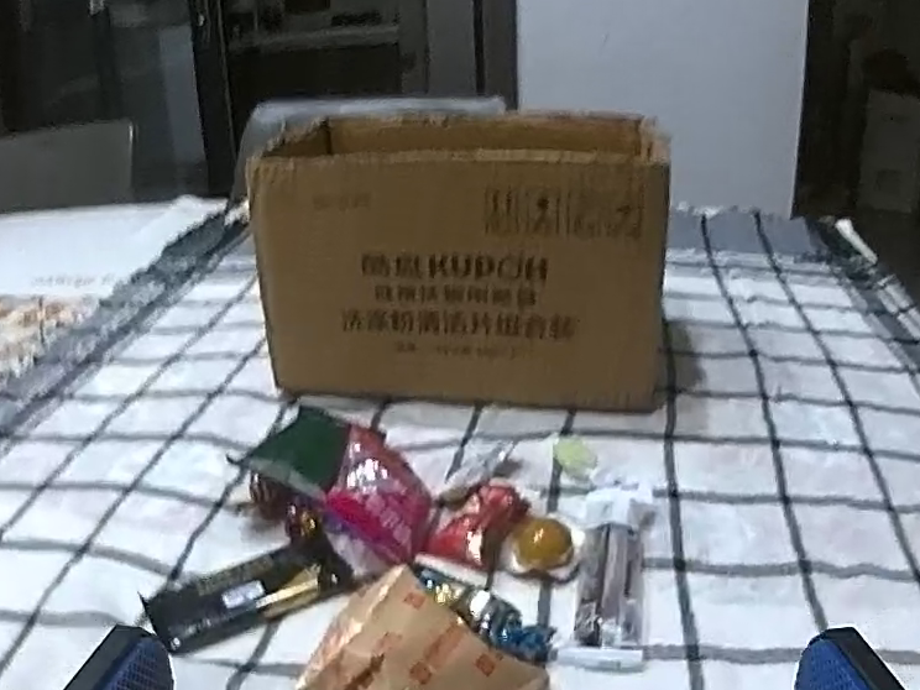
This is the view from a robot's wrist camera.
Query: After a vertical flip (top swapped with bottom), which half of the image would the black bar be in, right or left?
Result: left
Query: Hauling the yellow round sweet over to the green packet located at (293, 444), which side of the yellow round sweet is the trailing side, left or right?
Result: right
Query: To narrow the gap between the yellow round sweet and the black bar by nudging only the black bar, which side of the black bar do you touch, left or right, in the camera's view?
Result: left
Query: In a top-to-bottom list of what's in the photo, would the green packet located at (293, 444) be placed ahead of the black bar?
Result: yes
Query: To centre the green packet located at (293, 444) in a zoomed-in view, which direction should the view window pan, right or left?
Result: left
